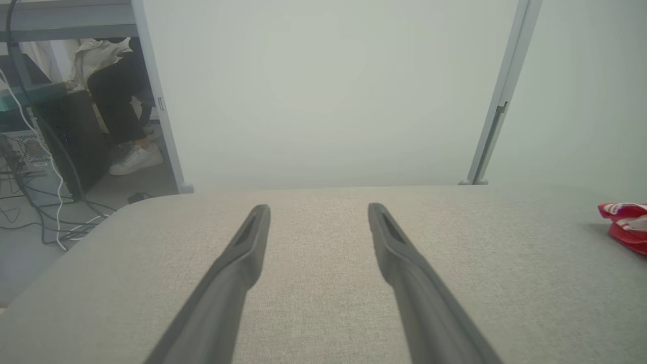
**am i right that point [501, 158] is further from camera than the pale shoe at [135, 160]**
No.

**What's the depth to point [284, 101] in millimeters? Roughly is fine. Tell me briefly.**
Estimated at 705 millimeters.

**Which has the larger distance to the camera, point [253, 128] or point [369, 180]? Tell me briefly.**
Farther: point [369, 180]

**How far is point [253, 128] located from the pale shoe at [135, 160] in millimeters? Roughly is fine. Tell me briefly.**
Just about 1266 millimeters.

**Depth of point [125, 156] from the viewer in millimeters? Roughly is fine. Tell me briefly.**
Roughly 1486 millimeters from the viewpoint.

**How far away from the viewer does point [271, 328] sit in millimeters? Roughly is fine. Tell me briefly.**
I'd estimate 240 millimeters.

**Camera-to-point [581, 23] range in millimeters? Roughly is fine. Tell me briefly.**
Around 659 millimeters.

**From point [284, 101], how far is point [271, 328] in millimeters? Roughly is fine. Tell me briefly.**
Approximately 613 millimeters.

